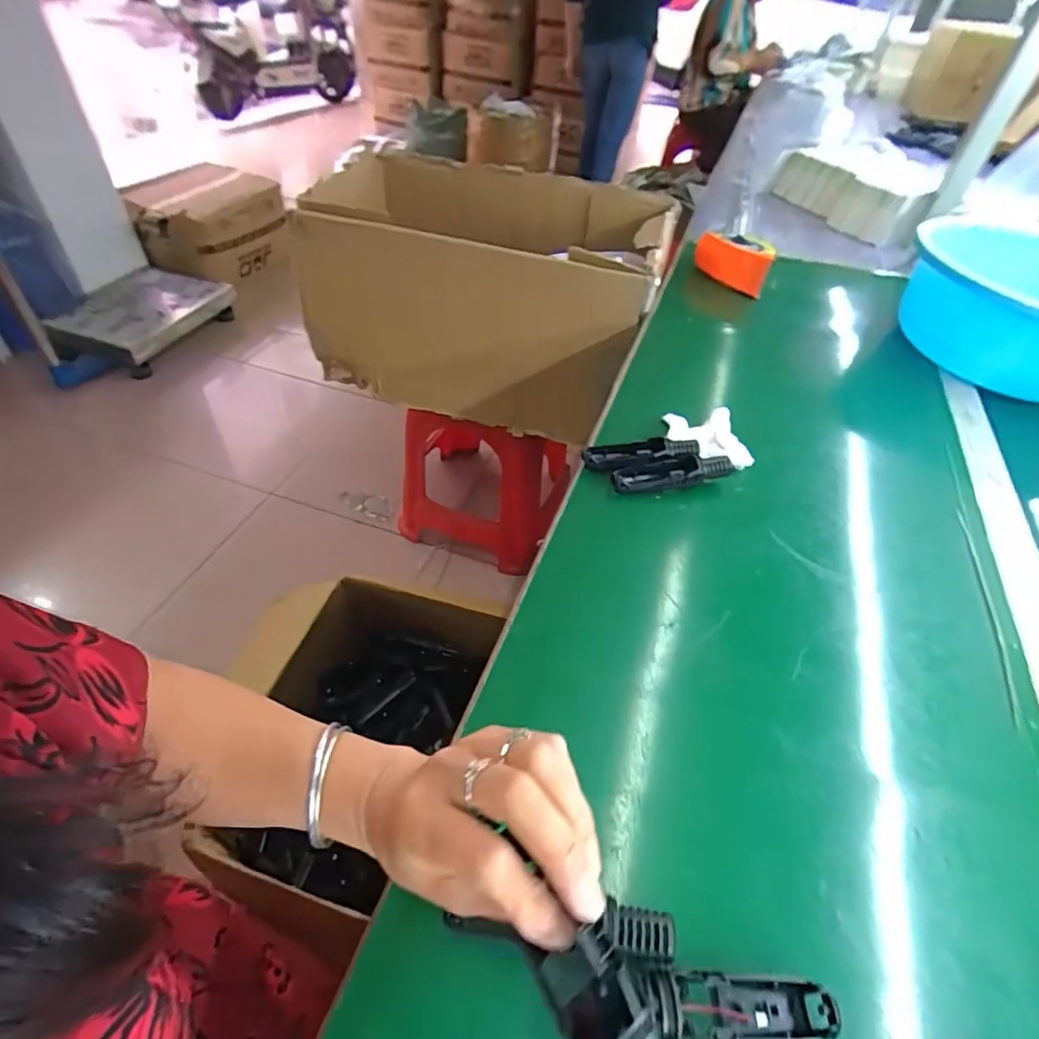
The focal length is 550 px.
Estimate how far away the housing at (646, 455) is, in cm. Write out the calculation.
Endpoints: (582, 462), (698, 444)
True span ≈ 12.4 cm
Apparent span = √((698 − 582)² + (462 − 444)²) = 117 px
Depth = focal length × true span / apparent span = 550 × 12.4 / 117 = 58.3 cm
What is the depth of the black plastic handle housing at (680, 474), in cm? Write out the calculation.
Endpoints: (612, 486), (731, 462)
True span ≈ 12.5 cm
Apparent span = √((731 − 612)² + (486 − 462)²) = 121 px
Depth = focal length × true span / apparent span = 550 × 12.5 / 121 = 56.8 cm
